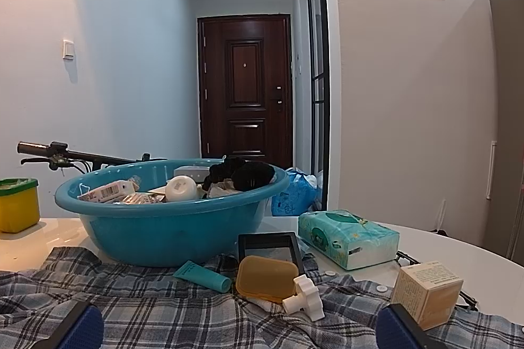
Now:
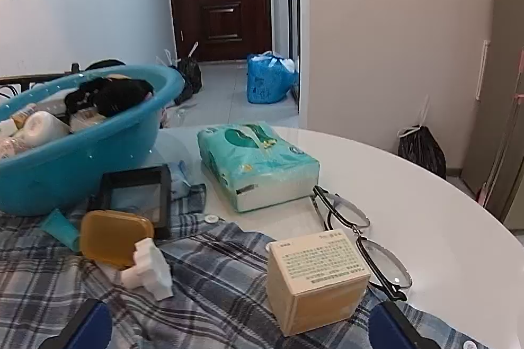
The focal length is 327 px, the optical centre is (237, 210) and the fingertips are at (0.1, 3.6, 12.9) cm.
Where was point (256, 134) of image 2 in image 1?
[351, 215]
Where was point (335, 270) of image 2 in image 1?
[443, 278]
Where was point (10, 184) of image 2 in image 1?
[158, 229]
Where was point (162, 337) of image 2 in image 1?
[329, 340]
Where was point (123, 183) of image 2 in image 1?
[253, 245]
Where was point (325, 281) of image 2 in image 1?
[440, 283]
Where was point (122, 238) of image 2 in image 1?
[278, 276]
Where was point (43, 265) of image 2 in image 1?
[187, 302]
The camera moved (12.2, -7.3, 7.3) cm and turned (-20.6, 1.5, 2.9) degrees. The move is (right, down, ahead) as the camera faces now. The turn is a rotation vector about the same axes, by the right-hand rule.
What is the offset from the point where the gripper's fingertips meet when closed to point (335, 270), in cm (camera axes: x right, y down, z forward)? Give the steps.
In image 1: (443, 278)
Lens distortion: too large to triangulate
Depth ≈ 17.9 cm
Right of the camera ≈ 5.6 cm
Down from the camera ≈ 3.4 cm
From the fingertips = (right, down, depth) - fingertips = (5.6, 3.4, 17.9) - (0.1, 3.6, 12.9) = (5.5, -0.2, 5.0) cm
Between the fingers? no
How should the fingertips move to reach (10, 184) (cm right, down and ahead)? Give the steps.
In image 1: (158, 229)
Lens distortion: too large to triangulate
Depth ≈ 26.0 cm
Right of the camera ≈ -22.0 cm
Down from the camera ≈ -2.5 cm
From the fingertips = (right, down, depth) - fingertips = (-22.0, -2.5, 26.0) - (0.1, 3.6, 12.9) = (-22.1, -6.1, 13.1) cm
Between the fingers? no
